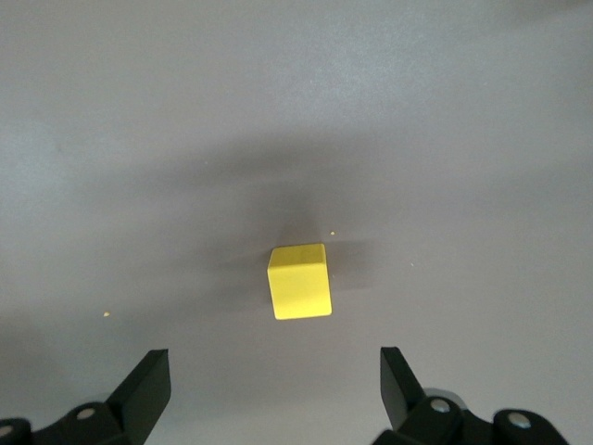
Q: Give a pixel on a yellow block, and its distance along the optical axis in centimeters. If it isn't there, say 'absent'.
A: (298, 281), 30.5 centimetres
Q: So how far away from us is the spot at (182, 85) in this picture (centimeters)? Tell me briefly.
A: From the viewpoint of this photo, the spot at (182, 85) is 30.3 centimetres away.
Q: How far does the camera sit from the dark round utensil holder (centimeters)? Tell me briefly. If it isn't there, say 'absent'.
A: absent
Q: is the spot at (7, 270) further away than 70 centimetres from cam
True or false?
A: False
